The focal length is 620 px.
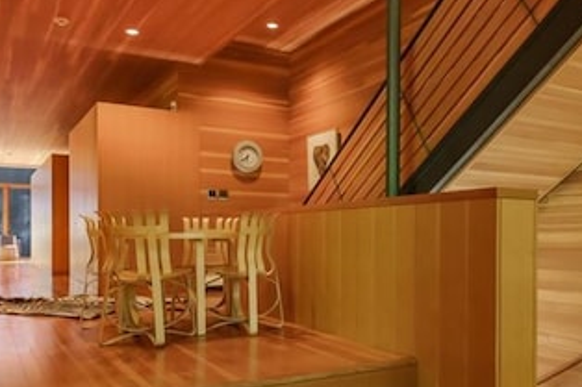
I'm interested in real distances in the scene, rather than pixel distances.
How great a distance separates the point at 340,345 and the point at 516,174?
2.05m

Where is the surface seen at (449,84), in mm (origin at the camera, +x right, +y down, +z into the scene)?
(1142, -772, 4427)

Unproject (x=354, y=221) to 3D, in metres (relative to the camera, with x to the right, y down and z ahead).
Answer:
(0.41, 0.18, 3.86)

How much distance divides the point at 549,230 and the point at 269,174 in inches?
164

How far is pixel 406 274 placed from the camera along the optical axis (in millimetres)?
3342

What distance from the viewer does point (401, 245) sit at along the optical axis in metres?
3.39

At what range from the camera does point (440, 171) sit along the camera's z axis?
169 inches

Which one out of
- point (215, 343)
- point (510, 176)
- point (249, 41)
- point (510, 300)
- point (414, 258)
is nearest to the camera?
point (510, 300)

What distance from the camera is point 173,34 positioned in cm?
669

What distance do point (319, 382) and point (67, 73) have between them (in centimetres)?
656

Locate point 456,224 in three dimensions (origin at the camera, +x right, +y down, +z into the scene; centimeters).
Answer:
(82, 16, 296)

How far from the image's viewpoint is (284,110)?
8387 mm

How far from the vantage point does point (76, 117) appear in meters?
11.4

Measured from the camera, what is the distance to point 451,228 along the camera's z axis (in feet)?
9.85

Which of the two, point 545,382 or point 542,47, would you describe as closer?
point 542,47

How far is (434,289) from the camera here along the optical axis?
3106mm

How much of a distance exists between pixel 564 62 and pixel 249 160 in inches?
197

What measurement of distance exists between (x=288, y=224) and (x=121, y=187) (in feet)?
11.3

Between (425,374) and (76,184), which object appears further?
(76,184)

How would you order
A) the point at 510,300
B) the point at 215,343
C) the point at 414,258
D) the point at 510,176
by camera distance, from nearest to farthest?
1. the point at 510,300
2. the point at 414,258
3. the point at 215,343
4. the point at 510,176

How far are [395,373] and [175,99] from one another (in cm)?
551

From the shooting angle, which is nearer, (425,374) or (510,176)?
(425,374)

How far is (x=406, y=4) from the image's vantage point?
20.9 ft
